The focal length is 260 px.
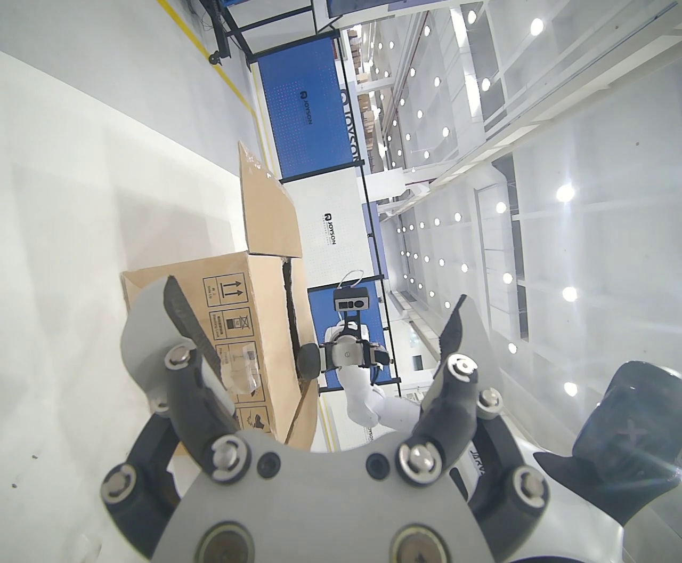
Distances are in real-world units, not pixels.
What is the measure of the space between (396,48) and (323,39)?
3.90 m

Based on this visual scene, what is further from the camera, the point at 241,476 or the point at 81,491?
the point at 81,491

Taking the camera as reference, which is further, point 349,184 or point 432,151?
point 432,151

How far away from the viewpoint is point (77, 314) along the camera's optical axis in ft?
0.74

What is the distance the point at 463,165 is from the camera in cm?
479.8

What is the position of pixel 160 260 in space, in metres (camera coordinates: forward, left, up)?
(0.348, 0.230, 0.035)

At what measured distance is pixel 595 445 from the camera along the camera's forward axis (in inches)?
15.79

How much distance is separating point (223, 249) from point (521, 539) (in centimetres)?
55.8

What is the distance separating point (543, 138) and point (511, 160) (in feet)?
2.25

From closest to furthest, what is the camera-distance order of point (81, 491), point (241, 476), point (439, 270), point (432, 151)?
point (241, 476), point (81, 491), point (432, 151), point (439, 270)

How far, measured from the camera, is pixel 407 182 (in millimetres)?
5726

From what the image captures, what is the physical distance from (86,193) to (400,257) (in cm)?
774.4

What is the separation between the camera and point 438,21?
14.577 feet

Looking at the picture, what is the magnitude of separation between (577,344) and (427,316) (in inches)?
144.46

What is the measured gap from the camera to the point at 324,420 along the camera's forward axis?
367.4cm

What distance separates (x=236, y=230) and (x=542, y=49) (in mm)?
5126

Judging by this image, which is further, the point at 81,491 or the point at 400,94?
the point at 400,94

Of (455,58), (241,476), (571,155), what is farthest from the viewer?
(455,58)

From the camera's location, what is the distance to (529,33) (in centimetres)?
317.3

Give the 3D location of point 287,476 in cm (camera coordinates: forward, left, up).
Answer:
(5.4, 0.8, -4.2)

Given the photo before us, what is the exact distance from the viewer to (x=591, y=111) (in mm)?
3042

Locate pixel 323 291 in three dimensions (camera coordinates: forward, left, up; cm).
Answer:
(337.2, 3.8, -7.3)

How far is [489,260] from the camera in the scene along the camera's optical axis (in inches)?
210.72
